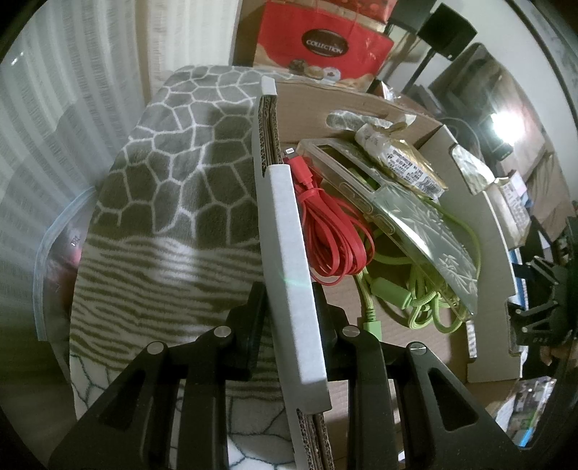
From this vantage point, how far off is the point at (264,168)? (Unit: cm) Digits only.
8.6
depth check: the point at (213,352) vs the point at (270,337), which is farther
point at (270,337)
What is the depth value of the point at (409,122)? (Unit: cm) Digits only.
14.4
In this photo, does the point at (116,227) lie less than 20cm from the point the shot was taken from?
yes
